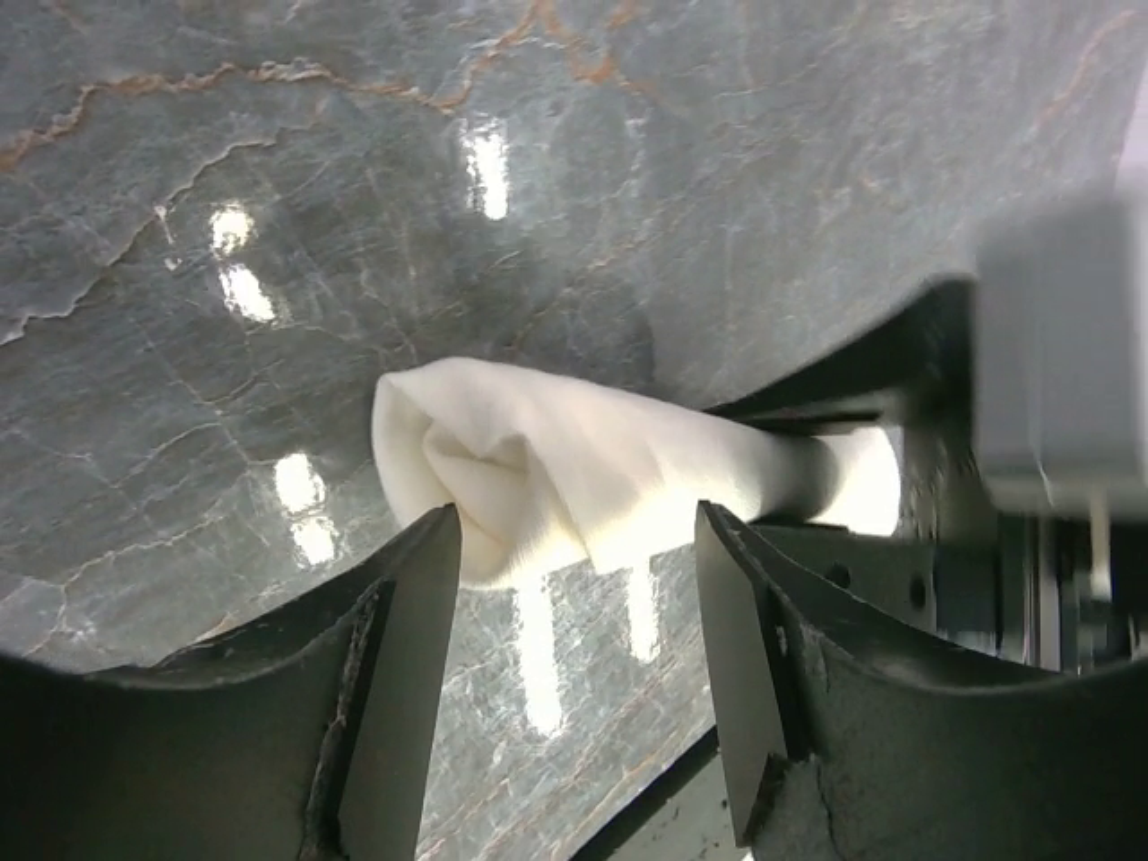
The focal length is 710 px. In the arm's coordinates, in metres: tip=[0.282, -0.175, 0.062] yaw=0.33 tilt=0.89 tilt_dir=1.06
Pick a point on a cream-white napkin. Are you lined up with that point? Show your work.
Cream-white napkin: at (564, 470)
Going straight down, the gripper lands at: (543, 505)
Error right in the picture ≈ 0.005 m
Error up in the picture ≈ 0.007 m
Picture right, in the arm's axes = (cos(yaw), sin(yaw)) = (cos(0.33), sin(0.33)) = (0.946, 0.324)
Picture up, in the arm's axes = (-sin(yaw), cos(yaw)) = (-0.324, 0.946)
Move = error right * picture right + error up * picture up = 0.005 * (0.946, 0.324) + 0.007 * (-0.324, 0.946) = (0.002, 0.008) m
Target = tip + move = (0.282, -0.175) + (0.002, 0.008) = (0.284, -0.167) m
Distance to move = sqrt(0.002^2 + 0.008^2) = 0.008 m
Lined up (within 0.02 m)? 0.008 < 0.02, so yes
